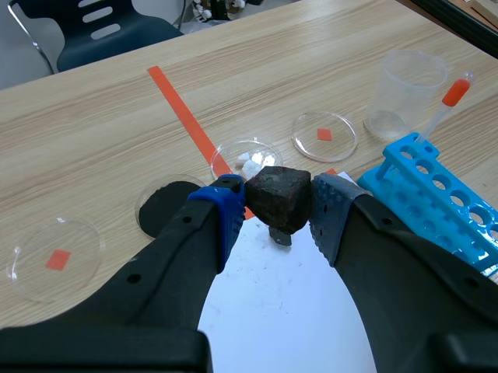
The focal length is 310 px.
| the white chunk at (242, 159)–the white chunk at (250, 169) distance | 0.7 inches. |
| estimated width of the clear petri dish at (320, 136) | 3.6 inches. |
